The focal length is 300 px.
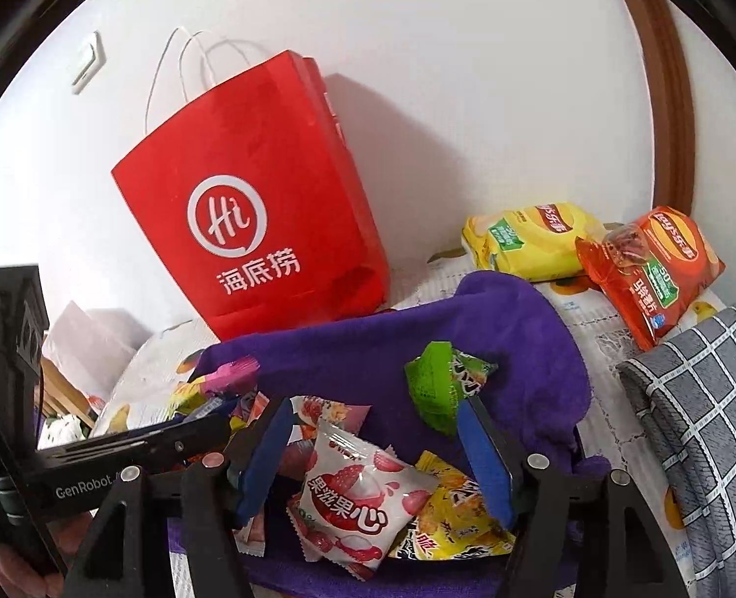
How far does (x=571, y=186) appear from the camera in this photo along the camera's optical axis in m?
0.330

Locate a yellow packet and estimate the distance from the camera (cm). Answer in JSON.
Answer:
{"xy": [453, 518], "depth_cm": 9.6}

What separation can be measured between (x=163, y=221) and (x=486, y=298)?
318mm

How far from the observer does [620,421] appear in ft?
0.453

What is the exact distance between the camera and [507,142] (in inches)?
12.15

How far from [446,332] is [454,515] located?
16.0 centimetres

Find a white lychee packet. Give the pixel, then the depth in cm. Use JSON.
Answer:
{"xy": [359, 503], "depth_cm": 12.4}

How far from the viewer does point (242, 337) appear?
0.297 m

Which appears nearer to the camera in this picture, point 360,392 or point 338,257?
point 360,392

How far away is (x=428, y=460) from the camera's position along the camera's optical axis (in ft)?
0.537

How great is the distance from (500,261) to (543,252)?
50 millimetres

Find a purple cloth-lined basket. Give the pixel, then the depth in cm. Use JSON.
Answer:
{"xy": [518, 341], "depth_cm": 20.2}

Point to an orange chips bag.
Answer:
(655, 266)

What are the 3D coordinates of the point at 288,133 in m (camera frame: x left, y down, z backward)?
(0.064, -0.134, -0.213)

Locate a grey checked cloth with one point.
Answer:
(699, 404)

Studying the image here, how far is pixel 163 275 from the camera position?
1.422 feet

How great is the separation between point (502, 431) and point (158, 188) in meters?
0.327

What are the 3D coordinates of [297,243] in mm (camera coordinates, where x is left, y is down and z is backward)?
(65, -51, -272)

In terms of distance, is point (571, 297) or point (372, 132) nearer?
point (571, 297)

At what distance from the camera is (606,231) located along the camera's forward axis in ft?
0.830

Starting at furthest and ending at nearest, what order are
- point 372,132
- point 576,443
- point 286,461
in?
point 372,132 → point 286,461 → point 576,443

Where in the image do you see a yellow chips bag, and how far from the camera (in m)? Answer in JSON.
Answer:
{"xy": [532, 242], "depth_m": 0.266}

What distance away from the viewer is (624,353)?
0.176 m
